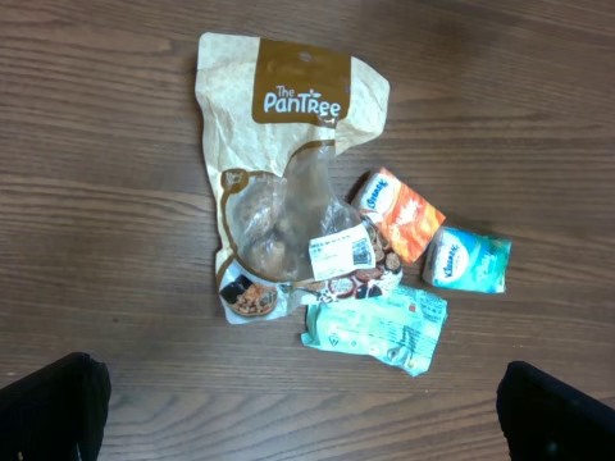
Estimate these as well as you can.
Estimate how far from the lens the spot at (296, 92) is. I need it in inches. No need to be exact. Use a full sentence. The depth of the spot at (296, 92) is 11 in.
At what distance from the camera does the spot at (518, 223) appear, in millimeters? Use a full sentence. The spot at (518, 223) is at a depth of 417 mm.
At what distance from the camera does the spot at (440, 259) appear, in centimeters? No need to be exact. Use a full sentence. Along the camera's viewing axis, the spot at (440, 259) is 36 cm out.
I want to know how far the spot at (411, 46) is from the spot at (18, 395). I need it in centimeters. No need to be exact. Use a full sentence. Measured point to point, the spot at (411, 46) and the spot at (18, 395) are 40 cm apart.
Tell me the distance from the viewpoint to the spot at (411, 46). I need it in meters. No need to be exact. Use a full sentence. Seen from the camera, the spot at (411, 46) lies at a depth of 0.39 m.
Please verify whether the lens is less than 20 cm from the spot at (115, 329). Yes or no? No.
